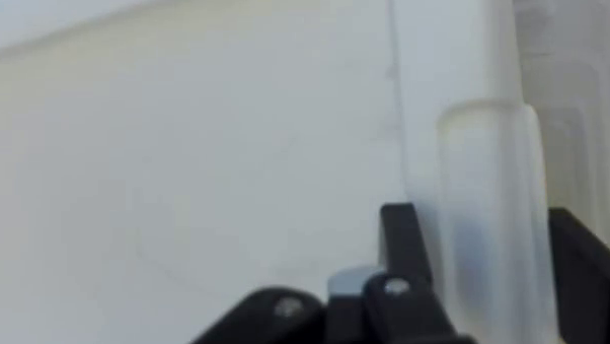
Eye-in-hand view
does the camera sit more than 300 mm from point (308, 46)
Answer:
No
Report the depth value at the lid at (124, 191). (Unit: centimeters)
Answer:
21.6 cm.
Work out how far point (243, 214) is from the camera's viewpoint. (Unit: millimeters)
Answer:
I'd say 196 mm.
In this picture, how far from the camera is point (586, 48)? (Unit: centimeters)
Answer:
That's 20.0 cm.
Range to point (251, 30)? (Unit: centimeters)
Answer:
Somewhere near 19.2 cm.
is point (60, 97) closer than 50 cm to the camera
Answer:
Yes
